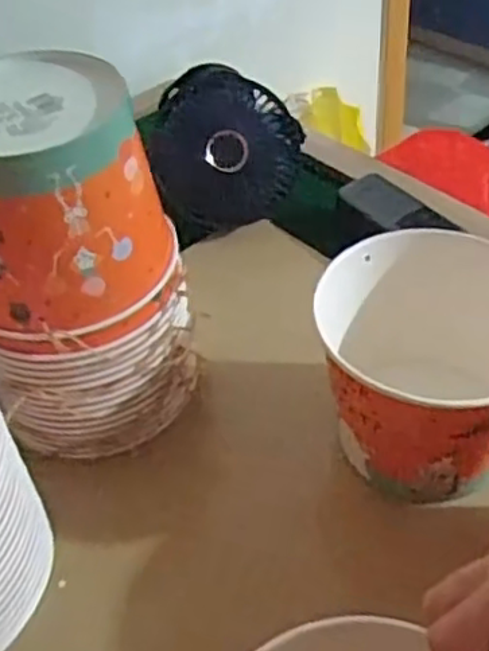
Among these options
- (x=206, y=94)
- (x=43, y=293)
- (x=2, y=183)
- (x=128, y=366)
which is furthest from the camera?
(x=206, y=94)

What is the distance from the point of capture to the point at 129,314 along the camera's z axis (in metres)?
0.57

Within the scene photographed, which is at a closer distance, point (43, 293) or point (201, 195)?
point (43, 293)

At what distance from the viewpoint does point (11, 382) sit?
59.2cm

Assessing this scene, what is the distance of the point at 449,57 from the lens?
8.053 feet

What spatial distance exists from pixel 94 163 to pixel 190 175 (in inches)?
14.03

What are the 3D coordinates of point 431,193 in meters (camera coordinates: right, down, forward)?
(0.199, -0.141, 0.852)

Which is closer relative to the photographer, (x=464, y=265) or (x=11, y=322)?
(x=11, y=322)

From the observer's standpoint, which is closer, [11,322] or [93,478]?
[11,322]

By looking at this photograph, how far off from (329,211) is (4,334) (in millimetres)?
412

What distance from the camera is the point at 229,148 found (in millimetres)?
779

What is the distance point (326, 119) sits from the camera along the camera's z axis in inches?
53.23

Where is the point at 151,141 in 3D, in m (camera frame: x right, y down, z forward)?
(-0.097, -0.191, 0.840)

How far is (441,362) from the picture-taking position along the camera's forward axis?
672 mm

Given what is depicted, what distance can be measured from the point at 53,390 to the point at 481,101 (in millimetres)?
2198

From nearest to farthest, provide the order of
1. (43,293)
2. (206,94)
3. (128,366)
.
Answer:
(43,293)
(128,366)
(206,94)

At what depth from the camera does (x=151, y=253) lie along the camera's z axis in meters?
0.56

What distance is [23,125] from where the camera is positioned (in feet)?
1.68

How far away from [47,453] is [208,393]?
0.442 feet

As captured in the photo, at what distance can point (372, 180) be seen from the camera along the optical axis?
2.584 feet

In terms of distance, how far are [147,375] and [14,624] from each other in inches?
7.17

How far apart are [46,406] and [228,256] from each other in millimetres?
281

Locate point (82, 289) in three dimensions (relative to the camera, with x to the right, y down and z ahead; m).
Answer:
(-0.105, -0.024, 0.535)
